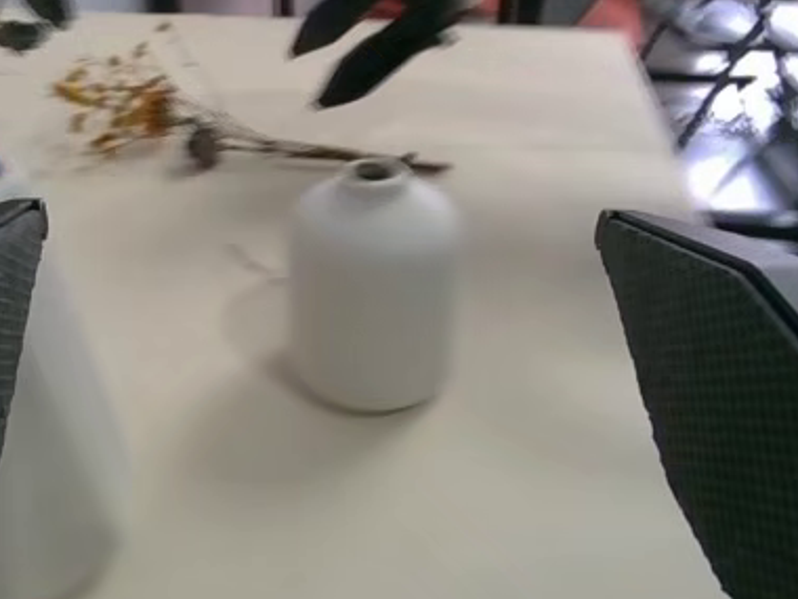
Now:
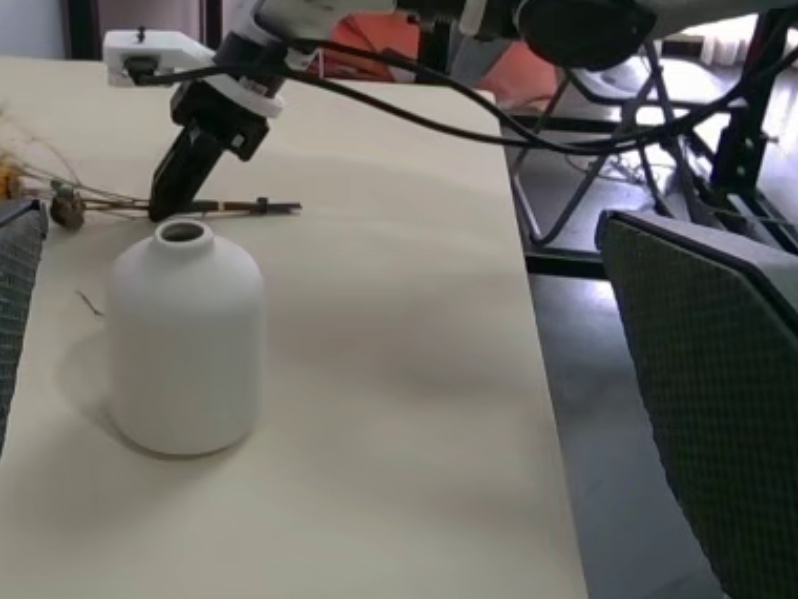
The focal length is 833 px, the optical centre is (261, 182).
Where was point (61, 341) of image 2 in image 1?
[219, 293]
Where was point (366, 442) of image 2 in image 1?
[568, 396]
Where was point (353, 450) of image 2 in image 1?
[556, 405]
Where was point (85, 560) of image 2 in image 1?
[292, 519]
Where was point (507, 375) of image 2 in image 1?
hidden
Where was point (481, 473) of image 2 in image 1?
hidden
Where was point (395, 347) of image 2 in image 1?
[578, 297]
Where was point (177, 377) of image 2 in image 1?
[377, 325]
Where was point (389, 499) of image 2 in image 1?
[607, 456]
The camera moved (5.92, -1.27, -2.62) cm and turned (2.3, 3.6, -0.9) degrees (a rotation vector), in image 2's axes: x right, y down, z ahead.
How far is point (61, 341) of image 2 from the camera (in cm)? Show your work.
Match in image 1: (219, 293)
Lens distortion: small
Corrected for the turn = (219, 293) rotated by (-2.3, -3.6, 0.9) degrees = (164, 327)
Disparity in x = 164 - 61 = 103 px
Pixels from centre = 164 - 261 = -97 px
Depth = (focal length * move right - pixels from centre * move ahead) / disparity = (833 * 5.92 - (-97) * (-2.62)) / 103 = (4931.36 - 254.14) / 103 = 4677.22 / 103 = 45.4 cm
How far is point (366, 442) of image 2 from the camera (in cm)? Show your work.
Match in image 1: (568, 396)
Lens distortion: small
Corrected for the turn = (568, 396) rotated by (-2.3, -3.6, 0.9) degrees = (509, 432)
Disparity in x = 509 - 366 = 143 px
Pixels from centre = 509 - 261 = 248 px
Depth = (focal length * move right - pixels from centre * move ahead) / disparity = (833 * 5.92 - 248 * (-2.62)) / 143 = (4931.36 - (-649.76)) / 143 = 5581.12 / 143 = 39.0 cm
